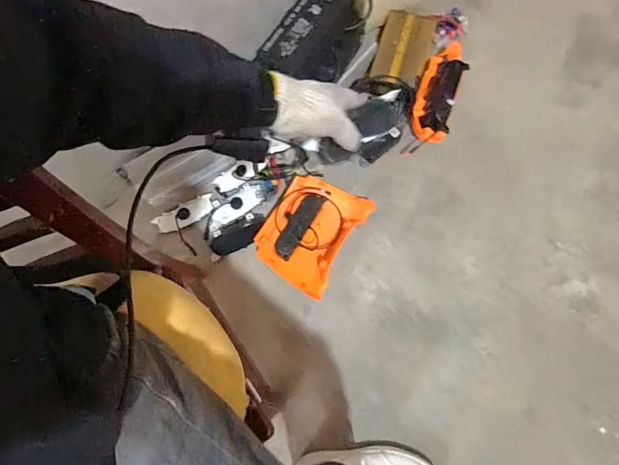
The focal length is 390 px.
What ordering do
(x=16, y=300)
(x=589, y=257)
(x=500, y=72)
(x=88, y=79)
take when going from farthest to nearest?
(x=500, y=72)
(x=589, y=257)
(x=16, y=300)
(x=88, y=79)

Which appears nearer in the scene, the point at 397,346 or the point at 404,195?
the point at 397,346

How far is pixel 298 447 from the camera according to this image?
74.9 centimetres

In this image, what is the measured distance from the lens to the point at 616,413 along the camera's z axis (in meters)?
0.756

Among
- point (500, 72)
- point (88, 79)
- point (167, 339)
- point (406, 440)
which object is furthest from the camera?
point (500, 72)

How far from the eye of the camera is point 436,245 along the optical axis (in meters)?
0.869

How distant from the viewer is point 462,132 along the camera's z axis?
949 mm

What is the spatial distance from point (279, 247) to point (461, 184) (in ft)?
1.484

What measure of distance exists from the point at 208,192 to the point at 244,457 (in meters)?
0.665

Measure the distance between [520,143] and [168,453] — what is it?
963 mm

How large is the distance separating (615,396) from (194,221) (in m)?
0.932

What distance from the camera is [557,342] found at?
0.791 meters

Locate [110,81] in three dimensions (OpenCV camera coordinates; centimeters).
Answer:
(-16.1, -12.2, 31.6)

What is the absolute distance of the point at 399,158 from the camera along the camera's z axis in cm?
91.4

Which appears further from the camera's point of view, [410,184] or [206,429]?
[410,184]

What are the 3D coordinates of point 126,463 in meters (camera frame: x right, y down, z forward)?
(-0.137, 0.172, 0.291)

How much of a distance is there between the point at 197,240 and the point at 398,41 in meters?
0.664

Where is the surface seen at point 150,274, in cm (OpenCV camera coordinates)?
(-20.3, 5.4, 49.9)

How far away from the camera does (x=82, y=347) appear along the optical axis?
0.346m

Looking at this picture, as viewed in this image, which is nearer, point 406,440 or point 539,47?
point 406,440

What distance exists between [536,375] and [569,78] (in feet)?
2.340

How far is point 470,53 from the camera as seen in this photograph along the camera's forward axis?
39.74 inches

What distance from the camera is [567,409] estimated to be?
0.766 metres
